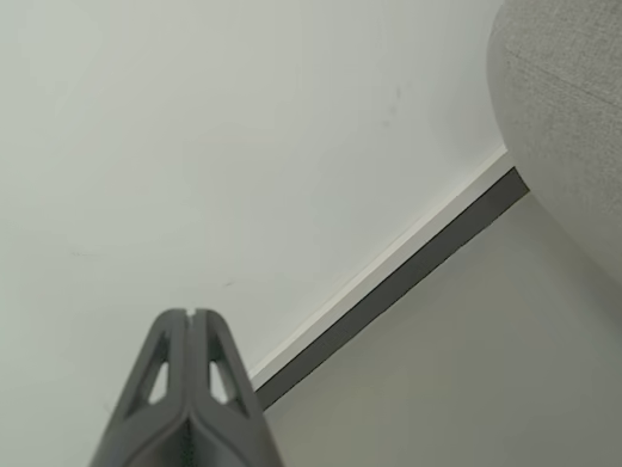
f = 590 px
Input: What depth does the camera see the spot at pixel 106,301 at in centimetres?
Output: 71.5
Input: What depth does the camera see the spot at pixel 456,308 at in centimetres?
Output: 74.0
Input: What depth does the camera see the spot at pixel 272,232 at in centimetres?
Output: 71.8
